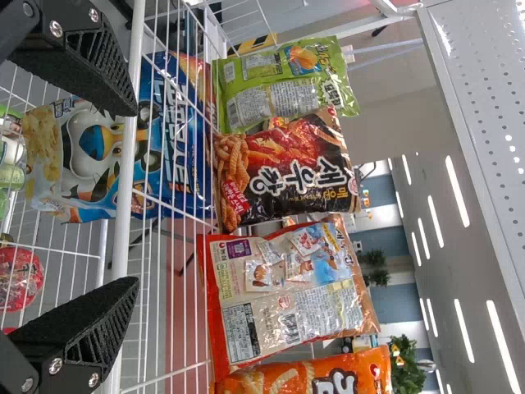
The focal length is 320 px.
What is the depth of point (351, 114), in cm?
51.2
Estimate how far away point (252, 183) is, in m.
0.442
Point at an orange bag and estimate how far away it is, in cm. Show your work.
Pixel: (362, 373)
Endpoints: (239, 369), (390, 369)
Size in pixels = 390 - 239 = 151 px
True size: about 18.8 cm
Depth = focal length * true size / size in pixels = 320 * 18.8 / 151 = 39.8 cm
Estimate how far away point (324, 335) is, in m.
0.387
